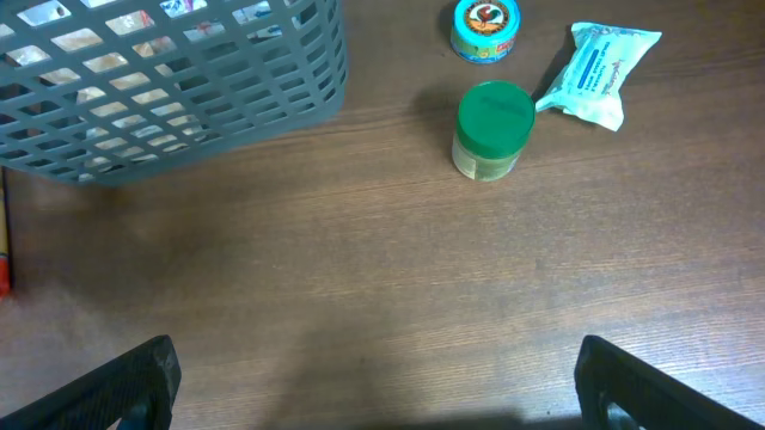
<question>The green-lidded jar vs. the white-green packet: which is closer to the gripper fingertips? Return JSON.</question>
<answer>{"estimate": "green-lidded jar"}</answer>
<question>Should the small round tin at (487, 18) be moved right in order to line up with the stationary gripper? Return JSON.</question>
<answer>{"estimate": false}</answer>
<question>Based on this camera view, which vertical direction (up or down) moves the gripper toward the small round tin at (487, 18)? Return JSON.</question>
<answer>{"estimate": "up"}</answer>
